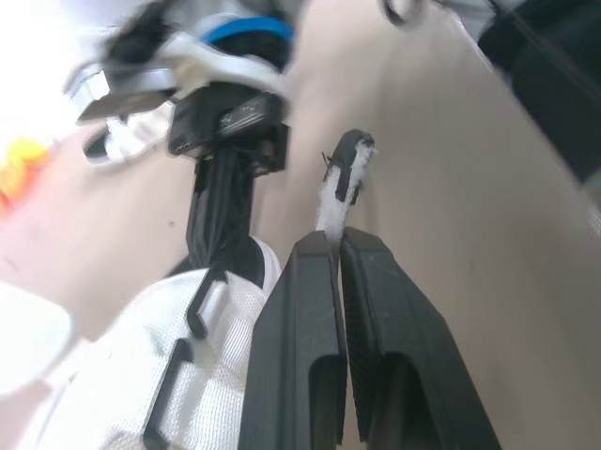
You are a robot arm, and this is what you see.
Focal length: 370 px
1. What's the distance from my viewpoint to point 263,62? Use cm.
Roughly 19.1 cm
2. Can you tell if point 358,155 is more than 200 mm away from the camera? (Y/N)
N
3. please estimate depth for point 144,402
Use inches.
Roughly 3.9 in
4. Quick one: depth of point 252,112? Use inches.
Roughly 6.3 in
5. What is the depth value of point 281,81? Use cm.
Roughly 19.6 cm
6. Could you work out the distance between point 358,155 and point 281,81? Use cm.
Roughly 11.3 cm
